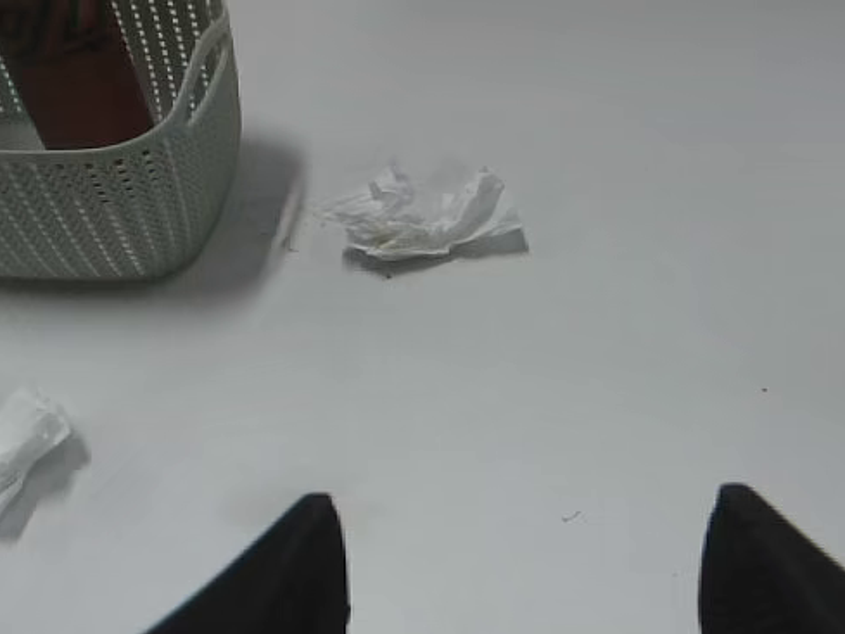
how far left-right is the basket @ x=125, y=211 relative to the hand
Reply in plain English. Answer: 173 mm left to line up with the basket @ x=125, y=211.
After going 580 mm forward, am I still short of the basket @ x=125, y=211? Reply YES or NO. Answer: NO.
